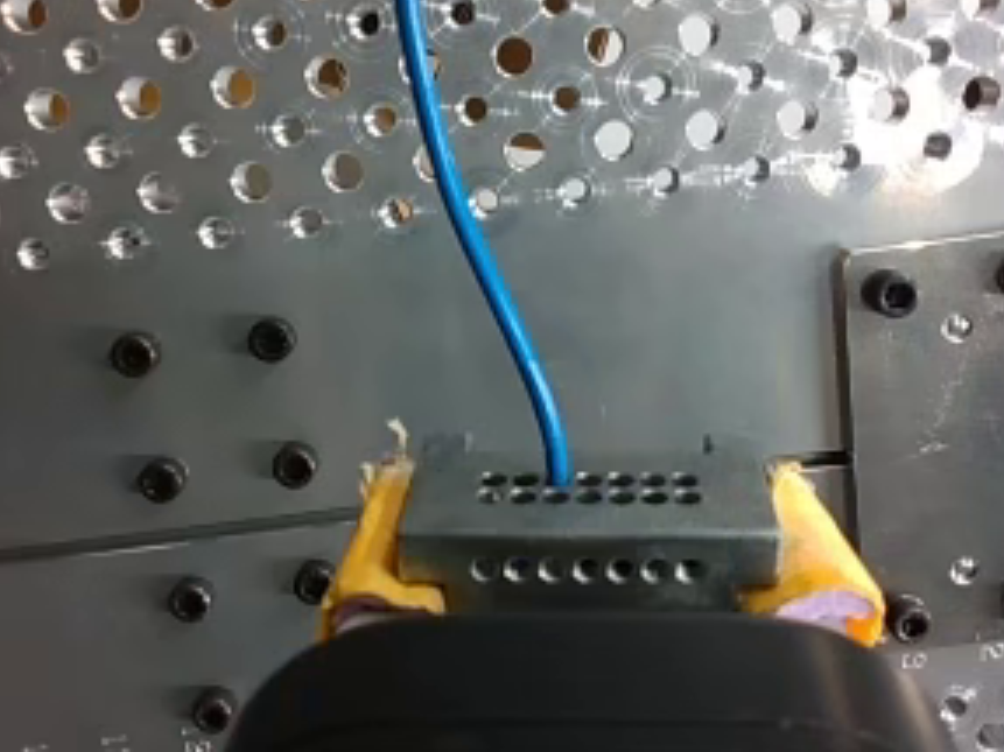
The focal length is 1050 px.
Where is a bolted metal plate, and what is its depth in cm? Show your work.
Position in the image: (956, 362)
Edges: (955, 239), (955, 641)
Size in the image = 641 - 239 = 402 px
Real size ≈ 9.9 cm
Distance = focal length * real size / size in the image = 1050 * 9.9 / 402 = 25.9 cm
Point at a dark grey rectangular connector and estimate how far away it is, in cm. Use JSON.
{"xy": [652, 536], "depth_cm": 10.8}
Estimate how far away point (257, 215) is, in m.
0.232
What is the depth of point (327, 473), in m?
0.248
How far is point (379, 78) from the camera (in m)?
0.226
